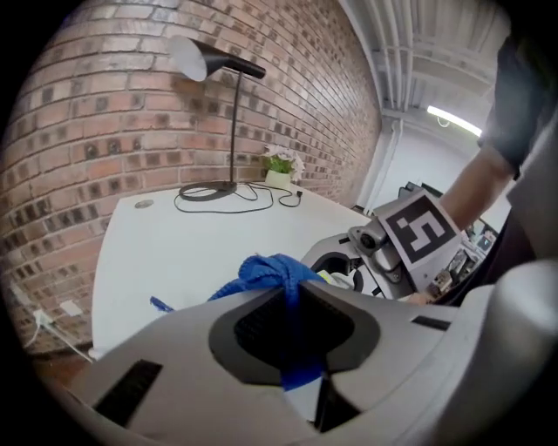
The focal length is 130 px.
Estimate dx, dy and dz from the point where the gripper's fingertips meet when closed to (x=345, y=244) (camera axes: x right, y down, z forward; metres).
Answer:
(0.061, -0.020, 0.044)

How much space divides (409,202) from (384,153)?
11.502ft

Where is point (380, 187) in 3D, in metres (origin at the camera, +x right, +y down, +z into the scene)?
(2.136, -0.702, 2.708)

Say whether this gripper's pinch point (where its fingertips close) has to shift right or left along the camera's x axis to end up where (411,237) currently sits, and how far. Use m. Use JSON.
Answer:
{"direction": "right", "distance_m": 0.104}

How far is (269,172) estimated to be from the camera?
61.2 centimetres

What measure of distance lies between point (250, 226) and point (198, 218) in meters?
0.127

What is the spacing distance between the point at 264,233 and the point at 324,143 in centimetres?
97.3

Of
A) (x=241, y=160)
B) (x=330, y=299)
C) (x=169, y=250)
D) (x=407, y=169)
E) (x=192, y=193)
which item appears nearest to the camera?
(x=330, y=299)

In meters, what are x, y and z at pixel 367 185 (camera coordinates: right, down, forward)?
(1.909, -0.777, 2.927)

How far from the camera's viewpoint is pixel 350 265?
0.152 metres

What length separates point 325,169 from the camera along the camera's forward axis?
1145 mm

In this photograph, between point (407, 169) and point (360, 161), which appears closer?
point (360, 161)

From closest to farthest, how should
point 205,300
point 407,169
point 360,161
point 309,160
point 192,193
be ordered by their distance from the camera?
point 205,300
point 192,193
point 309,160
point 360,161
point 407,169

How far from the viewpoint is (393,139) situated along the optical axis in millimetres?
2229

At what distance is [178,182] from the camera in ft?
1.204

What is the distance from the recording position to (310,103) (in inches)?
25.23

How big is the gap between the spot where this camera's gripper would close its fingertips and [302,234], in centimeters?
20.8

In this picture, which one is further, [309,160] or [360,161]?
[360,161]

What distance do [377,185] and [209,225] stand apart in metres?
3.434

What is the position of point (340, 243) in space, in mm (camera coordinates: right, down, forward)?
(64, 34, 160)

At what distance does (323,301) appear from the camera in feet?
0.233

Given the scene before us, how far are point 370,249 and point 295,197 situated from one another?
1.504 feet

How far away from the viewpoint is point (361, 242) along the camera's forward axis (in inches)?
5.28

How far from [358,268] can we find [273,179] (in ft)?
1.832

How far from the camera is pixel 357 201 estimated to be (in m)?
3.172

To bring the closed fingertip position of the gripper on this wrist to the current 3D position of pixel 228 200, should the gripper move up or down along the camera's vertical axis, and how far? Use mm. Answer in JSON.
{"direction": "up", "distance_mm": 105}

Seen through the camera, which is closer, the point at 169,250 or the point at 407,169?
the point at 169,250
